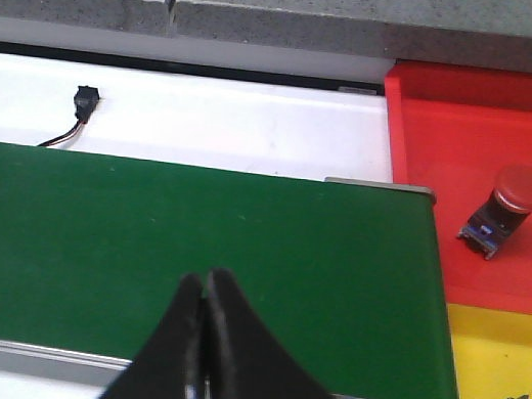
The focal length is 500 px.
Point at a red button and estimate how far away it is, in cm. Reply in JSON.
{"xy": [515, 178], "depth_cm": 36.0}
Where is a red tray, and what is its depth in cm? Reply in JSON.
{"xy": [460, 120], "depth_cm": 50.0}
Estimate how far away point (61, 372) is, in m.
0.330
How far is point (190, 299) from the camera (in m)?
0.099
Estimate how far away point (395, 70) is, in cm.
49.2
